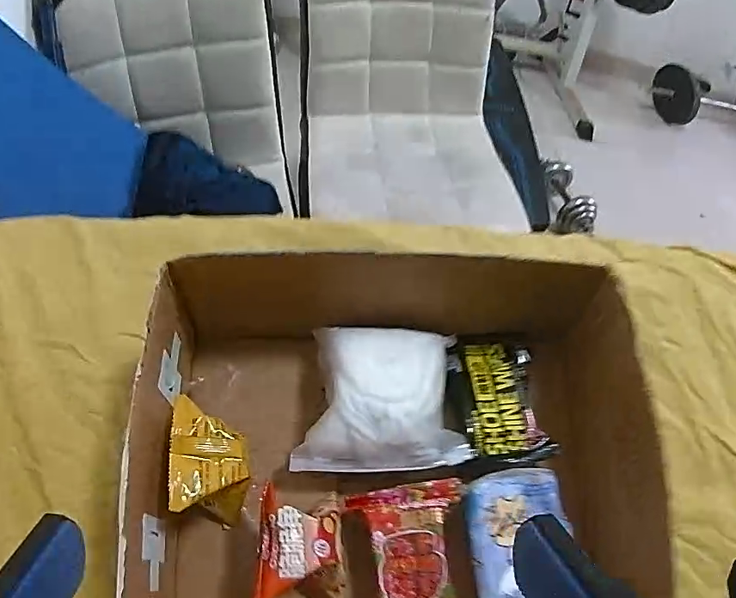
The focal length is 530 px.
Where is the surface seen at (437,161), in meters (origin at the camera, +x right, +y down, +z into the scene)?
(0.139, -0.269, 1.002)

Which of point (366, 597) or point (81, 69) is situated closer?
point (366, 597)

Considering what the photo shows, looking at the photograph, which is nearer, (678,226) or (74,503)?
(74,503)

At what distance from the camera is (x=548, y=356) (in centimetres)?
42.5

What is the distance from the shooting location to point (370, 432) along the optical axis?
0.333 m

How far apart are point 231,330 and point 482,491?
0.223 meters

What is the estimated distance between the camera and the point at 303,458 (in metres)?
0.337

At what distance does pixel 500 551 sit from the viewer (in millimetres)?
315

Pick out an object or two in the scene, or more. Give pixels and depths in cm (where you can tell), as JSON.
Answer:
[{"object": "black-and-yellow packet", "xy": [499, 404], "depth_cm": 37.6}, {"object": "blue mat", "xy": [9, 125], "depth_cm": 52.8}, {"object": "open cardboard box", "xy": [628, 382], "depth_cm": 33.0}, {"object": "orange packet", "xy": [297, 546], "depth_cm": 27.7}, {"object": "white soft pouch", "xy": [383, 404], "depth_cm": 33.7}, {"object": "light blue tissue pack", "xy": [504, 533]}]

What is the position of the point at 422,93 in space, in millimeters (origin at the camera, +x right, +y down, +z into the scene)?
(123, -433, 1044)

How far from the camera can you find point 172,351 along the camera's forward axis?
338 millimetres

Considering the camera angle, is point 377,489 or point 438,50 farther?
point 438,50

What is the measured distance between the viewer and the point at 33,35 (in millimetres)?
646

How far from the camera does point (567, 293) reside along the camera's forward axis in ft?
1.248

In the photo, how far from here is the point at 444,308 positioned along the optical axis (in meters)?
0.393

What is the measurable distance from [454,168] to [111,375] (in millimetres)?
786

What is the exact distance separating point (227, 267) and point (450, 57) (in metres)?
0.846

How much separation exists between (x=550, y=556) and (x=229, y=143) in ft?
3.073
